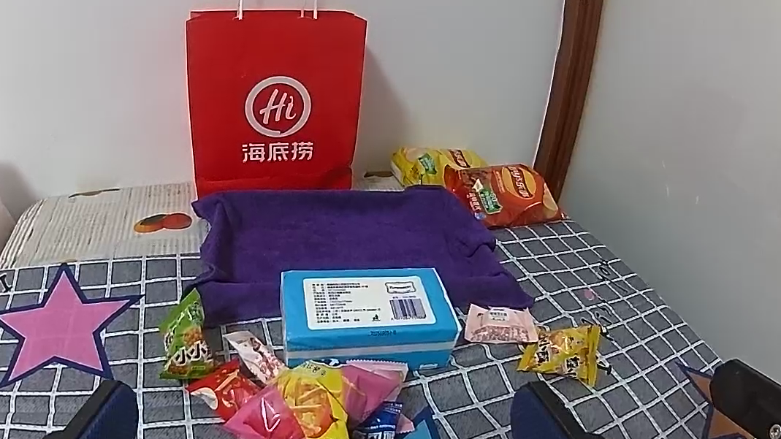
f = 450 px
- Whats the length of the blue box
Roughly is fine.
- Probably 157 millimetres.
